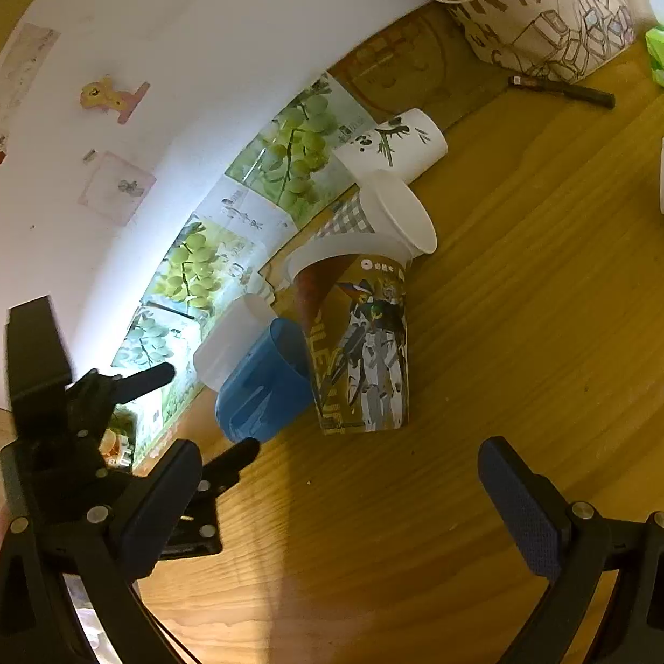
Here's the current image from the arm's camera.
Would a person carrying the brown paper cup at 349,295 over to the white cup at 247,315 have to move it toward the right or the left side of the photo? left
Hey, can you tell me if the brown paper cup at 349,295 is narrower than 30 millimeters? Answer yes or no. no
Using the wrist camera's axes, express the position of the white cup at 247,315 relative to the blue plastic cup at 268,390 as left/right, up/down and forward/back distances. left 30 millimeters; up 62 millimeters; forward 48 millimeters
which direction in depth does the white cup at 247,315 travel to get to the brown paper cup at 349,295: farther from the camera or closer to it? closer
